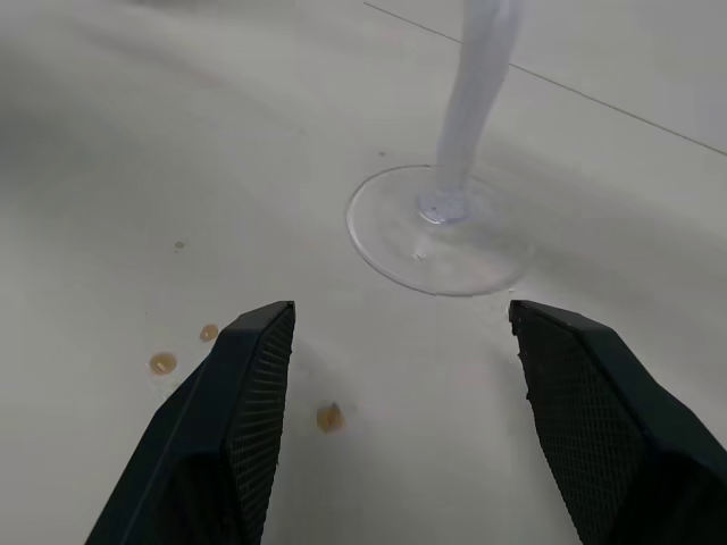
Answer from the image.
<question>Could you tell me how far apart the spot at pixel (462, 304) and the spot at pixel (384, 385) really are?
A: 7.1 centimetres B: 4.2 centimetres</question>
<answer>B</answer>
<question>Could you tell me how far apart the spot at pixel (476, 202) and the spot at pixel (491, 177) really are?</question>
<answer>2.0 centimetres</answer>
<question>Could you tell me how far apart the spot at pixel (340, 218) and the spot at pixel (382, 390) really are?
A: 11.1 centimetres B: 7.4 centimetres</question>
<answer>B</answer>
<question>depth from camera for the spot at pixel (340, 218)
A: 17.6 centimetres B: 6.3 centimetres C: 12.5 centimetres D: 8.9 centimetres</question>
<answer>A</answer>
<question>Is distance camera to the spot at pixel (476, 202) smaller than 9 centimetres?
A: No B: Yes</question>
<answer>A</answer>
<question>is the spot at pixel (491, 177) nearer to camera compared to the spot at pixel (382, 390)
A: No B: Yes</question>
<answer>A</answer>
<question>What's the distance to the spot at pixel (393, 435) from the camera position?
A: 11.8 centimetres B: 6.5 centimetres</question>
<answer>A</answer>
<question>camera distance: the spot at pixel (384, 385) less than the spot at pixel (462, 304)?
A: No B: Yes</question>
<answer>B</answer>
